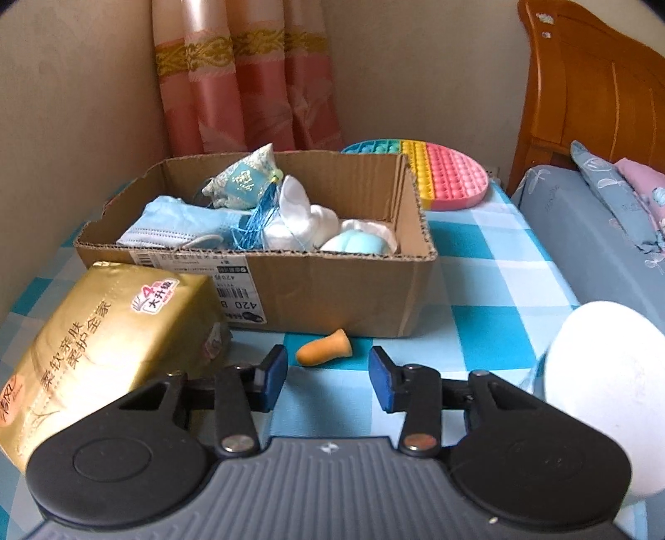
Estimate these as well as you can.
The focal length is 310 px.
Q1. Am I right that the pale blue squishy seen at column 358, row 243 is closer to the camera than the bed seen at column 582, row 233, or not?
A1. yes

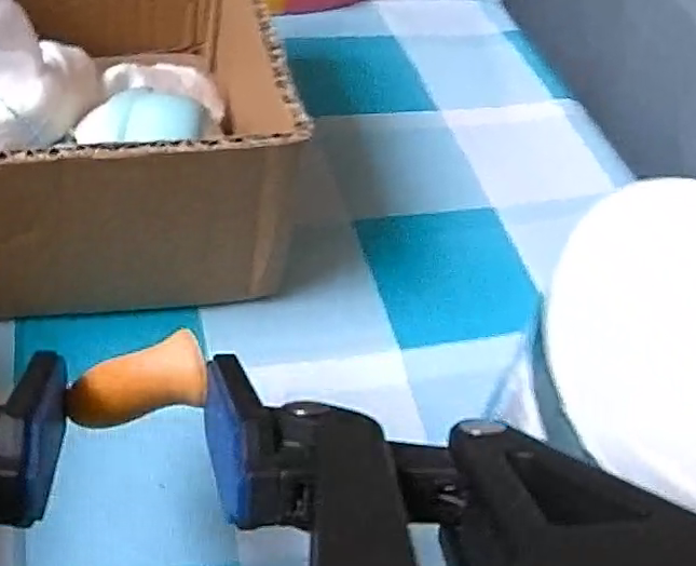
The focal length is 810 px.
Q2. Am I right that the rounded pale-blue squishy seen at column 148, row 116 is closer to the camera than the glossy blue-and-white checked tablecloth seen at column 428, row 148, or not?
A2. yes

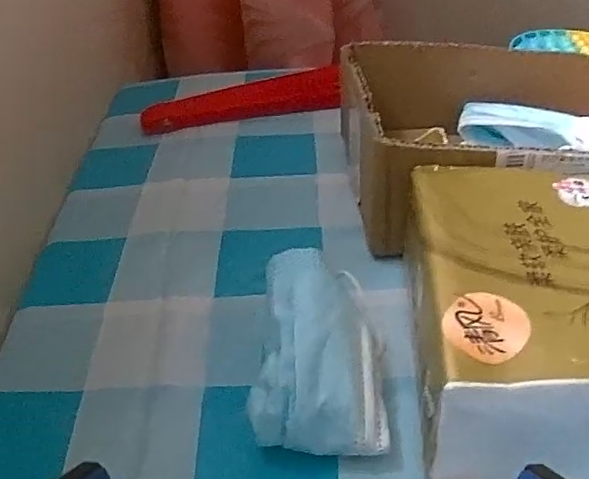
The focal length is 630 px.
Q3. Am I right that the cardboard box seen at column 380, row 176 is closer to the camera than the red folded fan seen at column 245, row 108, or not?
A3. yes

